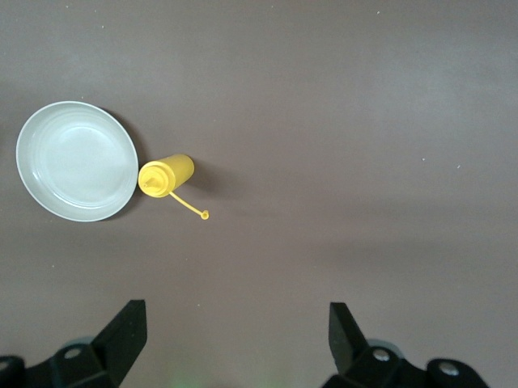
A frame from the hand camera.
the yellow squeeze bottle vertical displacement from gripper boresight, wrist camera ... up by 5.7 cm
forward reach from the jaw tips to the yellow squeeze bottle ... 23.5 cm
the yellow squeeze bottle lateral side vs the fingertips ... left
